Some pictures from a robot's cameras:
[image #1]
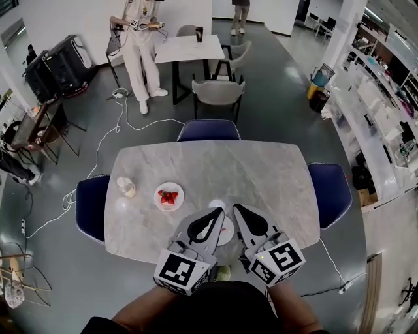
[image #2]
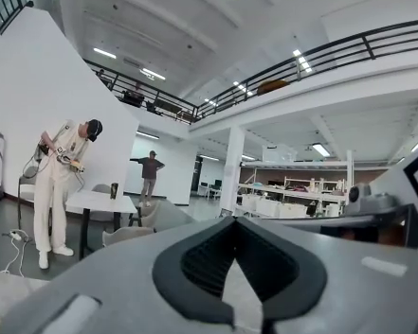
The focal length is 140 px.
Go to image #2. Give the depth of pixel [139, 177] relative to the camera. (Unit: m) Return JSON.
{"value_m": 5.22}
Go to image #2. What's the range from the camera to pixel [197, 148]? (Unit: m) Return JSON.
{"value_m": 6.54}
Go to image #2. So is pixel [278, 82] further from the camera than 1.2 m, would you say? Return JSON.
{"value": true}
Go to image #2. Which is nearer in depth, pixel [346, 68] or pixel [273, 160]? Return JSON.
{"value": "pixel [346, 68]"}
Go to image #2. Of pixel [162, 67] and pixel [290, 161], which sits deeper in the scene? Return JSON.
{"value": "pixel [162, 67]"}
